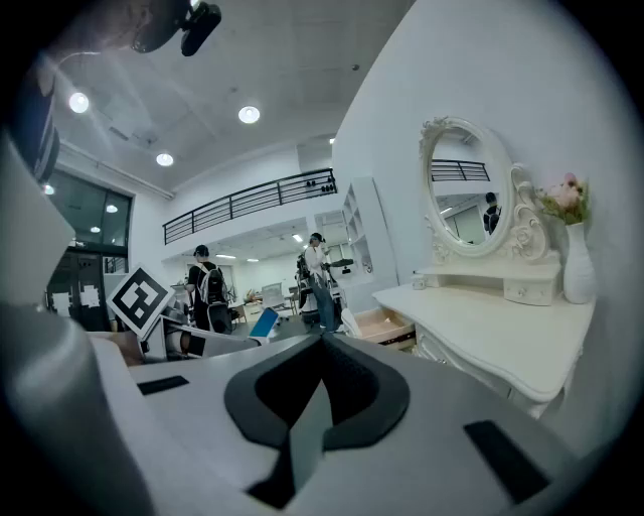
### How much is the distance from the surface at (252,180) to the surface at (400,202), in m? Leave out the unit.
4.32

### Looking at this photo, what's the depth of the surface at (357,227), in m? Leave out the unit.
1.82

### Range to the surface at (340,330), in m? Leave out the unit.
2.06

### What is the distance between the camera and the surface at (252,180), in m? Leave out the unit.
3.95

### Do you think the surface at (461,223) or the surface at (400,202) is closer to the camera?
surface at (461,223)

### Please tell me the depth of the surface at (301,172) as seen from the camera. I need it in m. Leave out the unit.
3.92

